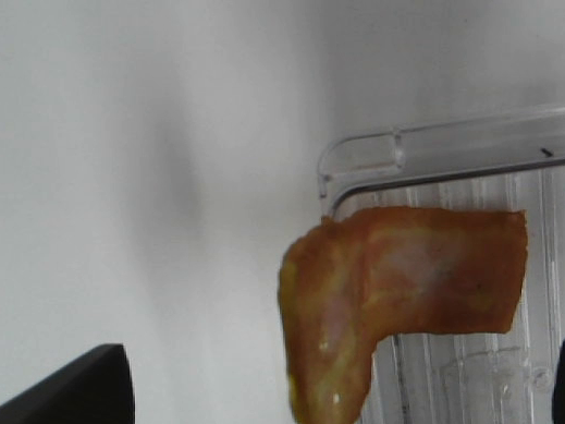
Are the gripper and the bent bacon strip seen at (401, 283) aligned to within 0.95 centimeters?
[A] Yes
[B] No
[B]
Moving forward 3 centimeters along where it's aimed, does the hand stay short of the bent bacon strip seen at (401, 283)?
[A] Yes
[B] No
[A]
